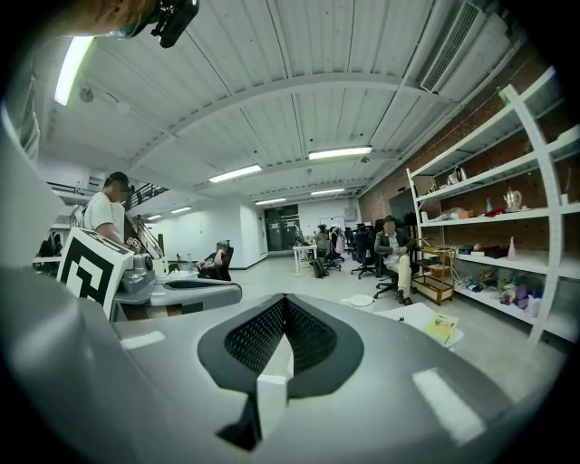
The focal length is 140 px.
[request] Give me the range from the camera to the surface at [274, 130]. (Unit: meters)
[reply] 2.022
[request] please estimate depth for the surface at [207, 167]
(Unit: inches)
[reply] 110.0
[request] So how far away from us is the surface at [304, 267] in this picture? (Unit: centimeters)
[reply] 410.2
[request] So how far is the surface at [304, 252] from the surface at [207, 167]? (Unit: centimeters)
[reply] 358.8
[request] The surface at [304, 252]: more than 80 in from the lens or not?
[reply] Yes
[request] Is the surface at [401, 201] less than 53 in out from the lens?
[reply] No
